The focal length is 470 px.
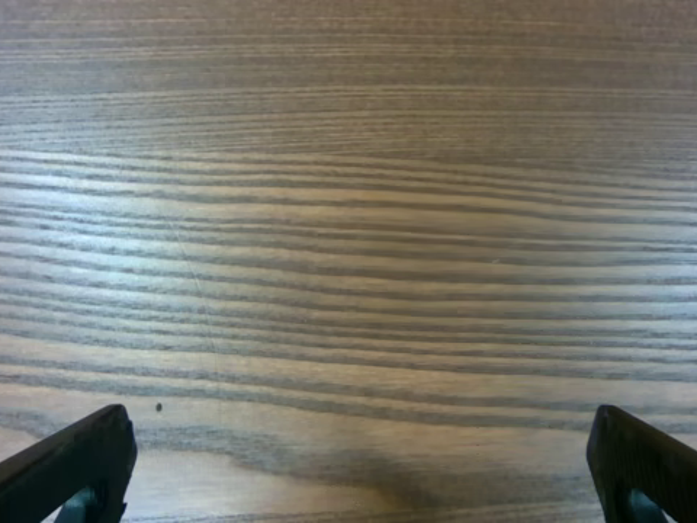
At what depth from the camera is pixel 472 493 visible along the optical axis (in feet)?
0.642

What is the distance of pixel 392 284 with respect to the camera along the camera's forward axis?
206 mm

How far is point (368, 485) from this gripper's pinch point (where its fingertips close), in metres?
0.116

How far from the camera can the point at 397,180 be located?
0.212 m

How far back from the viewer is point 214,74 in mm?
215

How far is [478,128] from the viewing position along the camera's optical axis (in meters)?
0.217

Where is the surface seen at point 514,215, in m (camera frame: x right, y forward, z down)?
(0.076, 0.212, -0.021)

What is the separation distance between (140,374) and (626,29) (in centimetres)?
27.8

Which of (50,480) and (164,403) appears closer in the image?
(50,480)

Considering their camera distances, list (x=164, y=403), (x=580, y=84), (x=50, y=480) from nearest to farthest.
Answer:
1. (x=50, y=480)
2. (x=164, y=403)
3. (x=580, y=84)

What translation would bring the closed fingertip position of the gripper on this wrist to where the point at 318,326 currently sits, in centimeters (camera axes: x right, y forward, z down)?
(-1.5, 10.7, -0.6)

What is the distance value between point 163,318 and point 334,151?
0.338 ft

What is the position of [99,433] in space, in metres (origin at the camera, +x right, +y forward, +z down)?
(-0.044, 0.085, 0.031)

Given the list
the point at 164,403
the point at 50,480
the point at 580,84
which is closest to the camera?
the point at 50,480

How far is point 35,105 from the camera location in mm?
209

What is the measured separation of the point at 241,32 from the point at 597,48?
6.74 inches

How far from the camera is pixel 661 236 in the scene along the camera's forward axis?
21.4 centimetres

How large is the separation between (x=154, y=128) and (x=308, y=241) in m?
0.085

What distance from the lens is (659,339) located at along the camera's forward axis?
0.681 ft

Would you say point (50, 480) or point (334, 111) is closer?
point (50, 480)

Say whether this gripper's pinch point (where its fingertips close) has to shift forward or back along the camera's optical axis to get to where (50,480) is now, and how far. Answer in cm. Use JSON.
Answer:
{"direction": "back", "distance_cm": 2.3}

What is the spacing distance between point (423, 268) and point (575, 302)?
0.233 feet

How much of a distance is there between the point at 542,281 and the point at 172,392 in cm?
16.7

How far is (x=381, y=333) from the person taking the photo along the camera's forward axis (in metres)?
0.203

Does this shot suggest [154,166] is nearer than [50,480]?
No

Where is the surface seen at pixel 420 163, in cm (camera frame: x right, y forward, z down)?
(3.3, 21.3, -4.4)

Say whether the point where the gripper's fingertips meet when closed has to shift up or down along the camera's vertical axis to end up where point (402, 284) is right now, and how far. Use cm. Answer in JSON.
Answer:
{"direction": "up", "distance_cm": 2.4}
